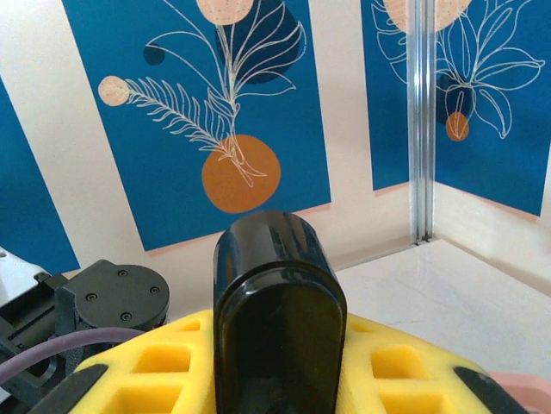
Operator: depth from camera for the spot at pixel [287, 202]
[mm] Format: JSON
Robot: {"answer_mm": 736}
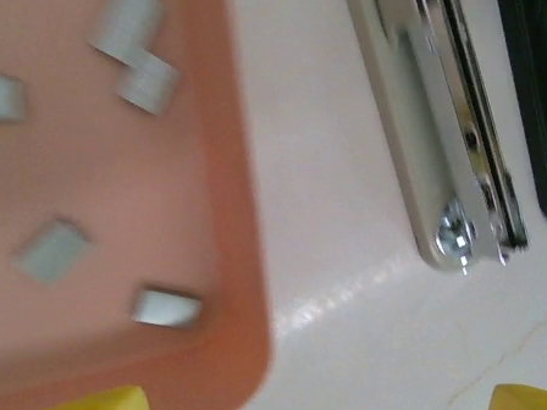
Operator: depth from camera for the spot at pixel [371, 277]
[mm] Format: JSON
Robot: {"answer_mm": 203}
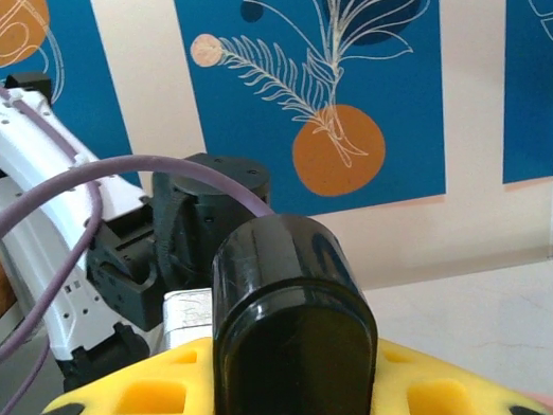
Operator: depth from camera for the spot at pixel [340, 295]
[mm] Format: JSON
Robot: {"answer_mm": 62}
